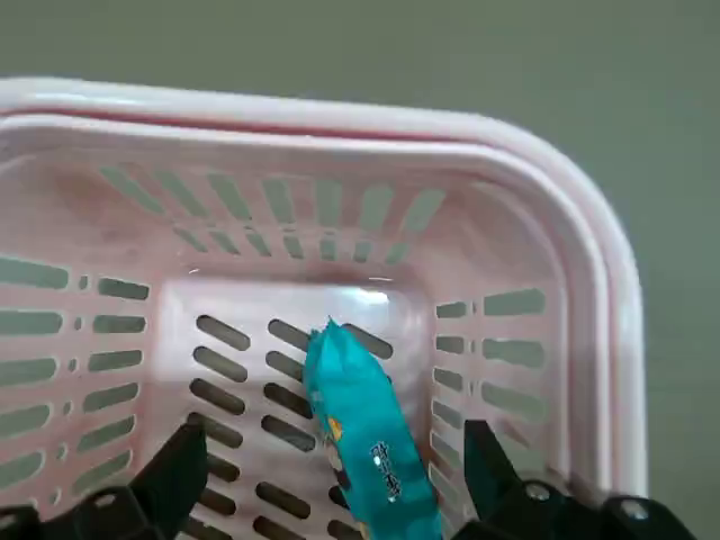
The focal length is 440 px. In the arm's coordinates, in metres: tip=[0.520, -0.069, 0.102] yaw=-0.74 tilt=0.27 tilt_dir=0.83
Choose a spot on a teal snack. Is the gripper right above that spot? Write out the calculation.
Teal snack: pixel (366, 439)
Going straight down, the gripper lands at: (344, 403)
Offset right in the picture ≈ 0.010 m
Offset up in the picture ≈ -0.017 m
Picture right, in the arm's axes = (cos(yaw), sin(yaw)) = (cos(-0.74), sin(-0.74)) = (0.738, -0.674)
Picture up, in the arm's axes = (-sin(yaw), cos(yaw)) = (0.674, 0.738)
Move = offset right × picture right + offset up × picture up = 0.010 × (0.738, -0.674) + (-0.017) × (0.674, 0.738) = (-0.004, -0.019) m
Target = tip + move = (0.520, -0.069) + (-0.004, -0.019) = (0.516, -0.088) m
Length of the move = √((-0.004)² + (-0.019)²) = 0.019 m
Lined up (within 0.02 m)? 0.019 < 0.02, so yes
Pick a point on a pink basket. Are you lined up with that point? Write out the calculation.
Pink basket: pixel (540, 282)
Going straight down, the gripper lands at: (344, 403)
Offset right in the picture ≈ 0.058 m
Offset up in the picture ≈ 0.045 m
Picture right, in the arm's axes = (cos(yaw), sin(yaw)) = (cos(-0.74), sin(-0.74)) = (0.738, -0.674)
Picture up, in the arm's axes = (-sin(yaw), cos(yaw)) = (0.674, 0.738)
Move = offset right × picture right + offset up × picture up = 0.058 × (0.738, -0.674) + 0.045 × (0.674, 0.738) = (0.073, -0.006) m
Target = tip + move = (0.520, -0.069) + (0.073, -0.006) = (0.593, -0.075) m
Length of the move = √(0.073² + (-0.006)²) = 0.073 m
Lined up (within 0.02 m)? 0.073 ≥ 0.02, so no
